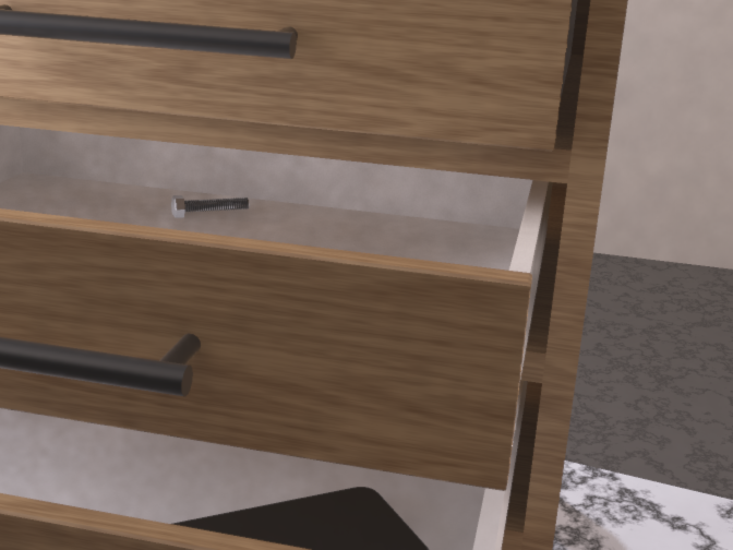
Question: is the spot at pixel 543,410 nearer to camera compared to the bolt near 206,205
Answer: Yes.

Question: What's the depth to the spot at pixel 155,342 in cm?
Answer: 39.5 centimeters.

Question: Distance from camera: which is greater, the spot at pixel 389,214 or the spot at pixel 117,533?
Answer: The spot at pixel 389,214.

